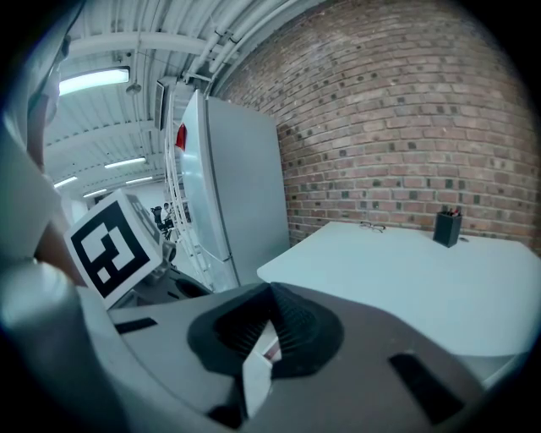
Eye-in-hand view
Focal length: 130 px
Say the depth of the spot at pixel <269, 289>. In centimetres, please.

Estimated at 9.8 centimetres.

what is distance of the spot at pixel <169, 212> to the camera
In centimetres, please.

Roughly 379.5 centimetres.

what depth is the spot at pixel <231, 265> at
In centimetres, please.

61.9 centimetres from the camera.

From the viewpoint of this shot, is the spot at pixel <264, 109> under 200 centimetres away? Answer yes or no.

Yes.

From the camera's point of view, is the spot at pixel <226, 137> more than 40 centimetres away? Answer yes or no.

Yes.

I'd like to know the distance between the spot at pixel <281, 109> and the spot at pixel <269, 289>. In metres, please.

Looks like 1.113 metres.

